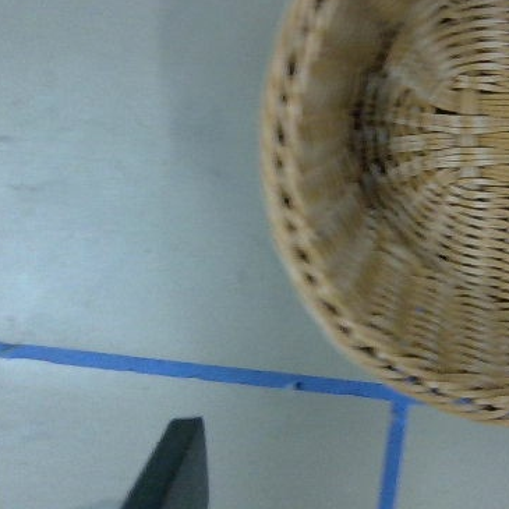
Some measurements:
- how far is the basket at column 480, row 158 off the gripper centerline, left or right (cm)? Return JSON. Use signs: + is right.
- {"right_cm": 5.1}
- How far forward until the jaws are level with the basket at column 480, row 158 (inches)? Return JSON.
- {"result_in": 6.6}
